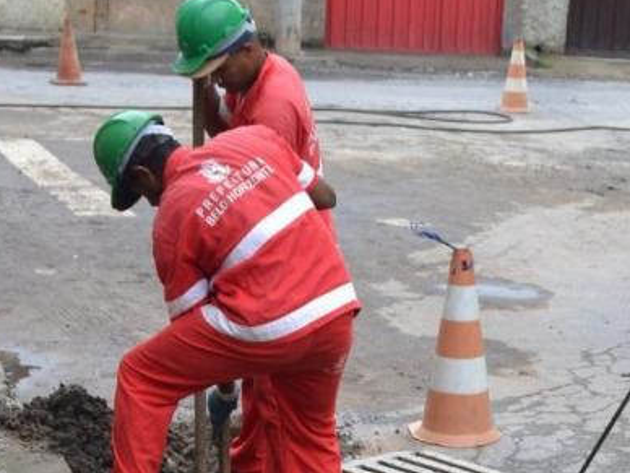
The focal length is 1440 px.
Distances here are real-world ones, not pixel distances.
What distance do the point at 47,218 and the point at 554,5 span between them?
49.5 feet

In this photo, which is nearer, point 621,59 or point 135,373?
point 135,373

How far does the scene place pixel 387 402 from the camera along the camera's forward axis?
6.28 metres

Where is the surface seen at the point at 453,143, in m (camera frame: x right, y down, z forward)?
(1.30, -0.87, 13.41)

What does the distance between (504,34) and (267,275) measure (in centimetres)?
1984

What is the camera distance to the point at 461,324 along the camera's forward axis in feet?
18.9

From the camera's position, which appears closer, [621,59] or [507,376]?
[507,376]

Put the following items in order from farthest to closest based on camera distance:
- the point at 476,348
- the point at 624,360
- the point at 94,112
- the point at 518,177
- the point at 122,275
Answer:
the point at 94,112, the point at 518,177, the point at 122,275, the point at 624,360, the point at 476,348

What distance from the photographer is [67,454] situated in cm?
520

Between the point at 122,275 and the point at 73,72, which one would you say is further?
the point at 73,72

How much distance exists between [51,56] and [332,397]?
16732 millimetres

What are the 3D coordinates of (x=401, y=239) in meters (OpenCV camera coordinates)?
(0.57, 0.02, 9.36)

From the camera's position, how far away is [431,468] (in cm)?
519

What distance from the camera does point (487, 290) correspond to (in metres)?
8.24

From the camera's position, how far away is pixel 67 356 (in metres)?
6.78

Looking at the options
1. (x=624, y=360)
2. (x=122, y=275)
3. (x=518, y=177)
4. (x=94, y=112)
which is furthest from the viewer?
(x=94, y=112)

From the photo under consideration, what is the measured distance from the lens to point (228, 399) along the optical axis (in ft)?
14.3

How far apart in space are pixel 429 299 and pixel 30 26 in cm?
1503

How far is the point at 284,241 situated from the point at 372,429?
7.22 feet

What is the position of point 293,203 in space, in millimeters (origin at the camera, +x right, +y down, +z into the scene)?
(-59, -89, 3942)

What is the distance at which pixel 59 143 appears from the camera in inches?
487

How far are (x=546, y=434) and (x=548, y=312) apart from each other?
2.01 m

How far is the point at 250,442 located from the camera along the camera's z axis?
503 cm
